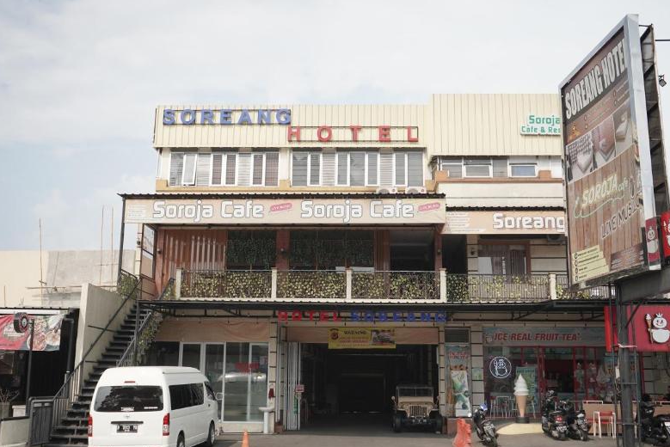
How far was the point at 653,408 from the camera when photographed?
1741 centimetres

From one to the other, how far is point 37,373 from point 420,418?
45.0 ft

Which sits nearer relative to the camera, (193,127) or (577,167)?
(577,167)

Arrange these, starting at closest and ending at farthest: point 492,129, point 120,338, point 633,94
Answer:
point 633,94 < point 120,338 < point 492,129

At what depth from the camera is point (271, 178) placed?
24.2m

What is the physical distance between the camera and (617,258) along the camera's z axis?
15247 mm

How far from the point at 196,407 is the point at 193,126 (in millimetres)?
11930

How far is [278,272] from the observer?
21206 millimetres

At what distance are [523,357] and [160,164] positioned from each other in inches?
586

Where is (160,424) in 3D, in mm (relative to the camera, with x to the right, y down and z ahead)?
(-3824, 4399, 13941)

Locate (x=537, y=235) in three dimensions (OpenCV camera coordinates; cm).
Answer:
(687, 40, 2167)

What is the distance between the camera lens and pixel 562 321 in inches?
852

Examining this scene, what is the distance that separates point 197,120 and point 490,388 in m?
14.4

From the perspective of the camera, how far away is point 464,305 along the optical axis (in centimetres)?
1919

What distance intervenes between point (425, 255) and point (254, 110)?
8711 millimetres

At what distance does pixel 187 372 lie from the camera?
16085 millimetres

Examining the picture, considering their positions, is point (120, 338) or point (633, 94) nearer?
point (633, 94)

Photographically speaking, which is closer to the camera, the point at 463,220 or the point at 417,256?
the point at 463,220

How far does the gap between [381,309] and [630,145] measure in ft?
28.3

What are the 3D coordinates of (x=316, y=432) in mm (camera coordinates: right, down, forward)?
(-598, 6927, 20991)

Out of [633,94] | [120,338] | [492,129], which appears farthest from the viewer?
[492,129]

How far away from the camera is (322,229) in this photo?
73.3ft

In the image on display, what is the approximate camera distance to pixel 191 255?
2257 centimetres
